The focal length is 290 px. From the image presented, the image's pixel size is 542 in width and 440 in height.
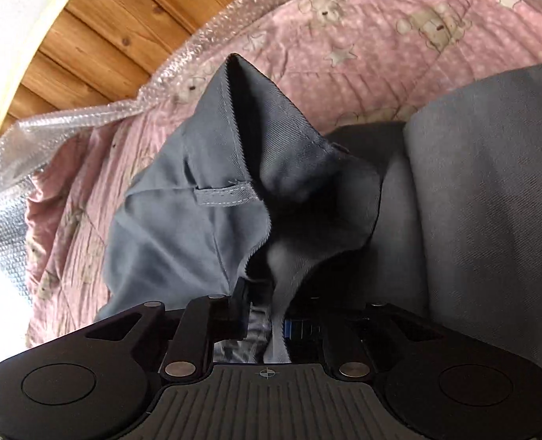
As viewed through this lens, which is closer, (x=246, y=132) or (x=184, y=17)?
(x=246, y=132)

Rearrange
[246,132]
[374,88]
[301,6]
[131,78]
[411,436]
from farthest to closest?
[131,78]
[301,6]
[374,88]
[246,132]
[411,436]

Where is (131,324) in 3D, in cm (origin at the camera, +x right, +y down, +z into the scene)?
(-4.1, 3.0, 7.5)

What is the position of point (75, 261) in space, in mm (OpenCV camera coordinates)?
(-259, 54, 326)

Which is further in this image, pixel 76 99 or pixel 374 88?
pixel 76 99

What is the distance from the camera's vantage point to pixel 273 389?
5.4cm

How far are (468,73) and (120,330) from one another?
21.6 centimetres

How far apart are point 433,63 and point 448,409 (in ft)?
0.635

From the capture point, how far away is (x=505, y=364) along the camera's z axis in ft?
0.164

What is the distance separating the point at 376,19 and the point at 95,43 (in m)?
0.322

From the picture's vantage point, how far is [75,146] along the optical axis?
36.9 centimetres

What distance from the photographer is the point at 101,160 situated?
383mm

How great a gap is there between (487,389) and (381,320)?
3.8cm

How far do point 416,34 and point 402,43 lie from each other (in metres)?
0.016

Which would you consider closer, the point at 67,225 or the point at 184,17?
the point at 184,17

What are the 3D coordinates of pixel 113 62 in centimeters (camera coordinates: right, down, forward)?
(-20.5, -20.5, 30.4)

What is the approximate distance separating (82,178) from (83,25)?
8.83 inches

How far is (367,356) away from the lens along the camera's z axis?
0.206 ft

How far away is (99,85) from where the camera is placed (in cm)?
33.1

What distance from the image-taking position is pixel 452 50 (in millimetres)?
148

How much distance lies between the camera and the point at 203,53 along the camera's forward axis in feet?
0.947

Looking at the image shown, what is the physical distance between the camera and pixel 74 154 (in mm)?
371

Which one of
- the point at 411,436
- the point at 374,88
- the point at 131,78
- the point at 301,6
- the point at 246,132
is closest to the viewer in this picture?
the point at 411,436
